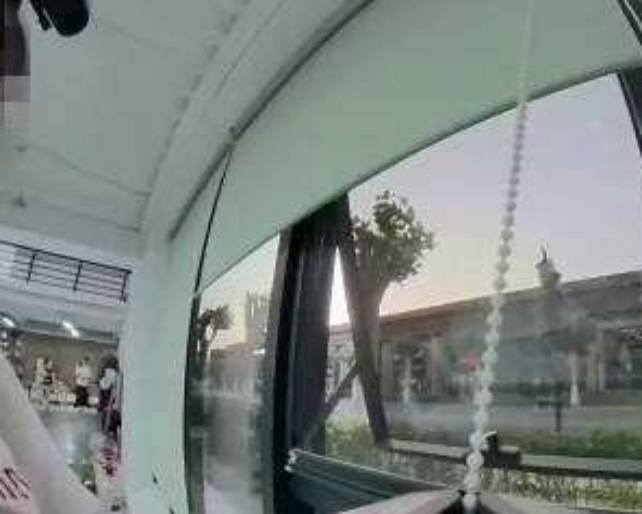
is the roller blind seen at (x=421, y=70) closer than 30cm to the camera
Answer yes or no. No
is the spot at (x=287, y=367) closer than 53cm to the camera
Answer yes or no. No
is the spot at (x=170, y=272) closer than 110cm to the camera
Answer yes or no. No
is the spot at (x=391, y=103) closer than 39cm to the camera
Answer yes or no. No
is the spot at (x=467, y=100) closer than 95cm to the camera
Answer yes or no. Yes
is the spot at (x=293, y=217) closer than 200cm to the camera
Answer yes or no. Yes
